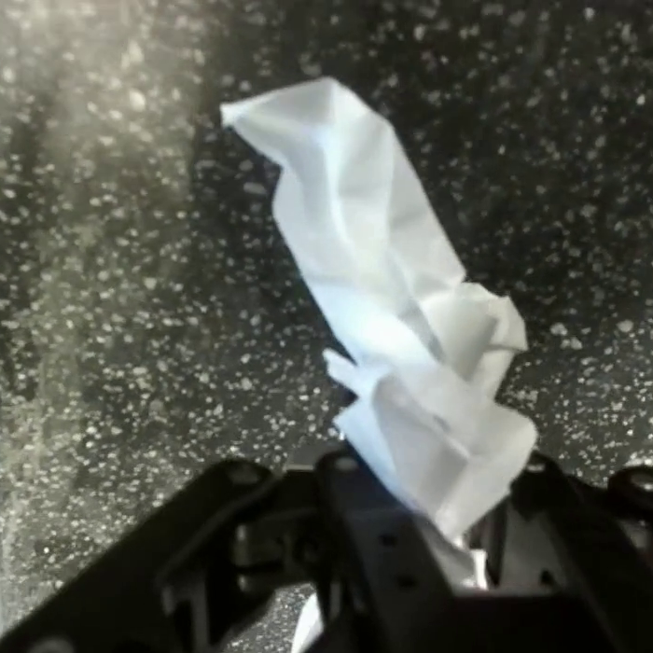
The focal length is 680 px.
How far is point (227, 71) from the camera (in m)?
0.13
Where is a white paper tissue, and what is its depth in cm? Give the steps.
Position in the image: (430, 334)
Endpoints: (319, 79), (482, 515)
Size in the image = sqrt((482 - 319)**2 + (515 - 79)**2) = 465 px
True size ~ 8.8 cm
Distance = focal length * true size / size in the image = 680 * 8.8 / 465 = 12.9 cm
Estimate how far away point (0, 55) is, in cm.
12.6
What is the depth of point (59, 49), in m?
0.13
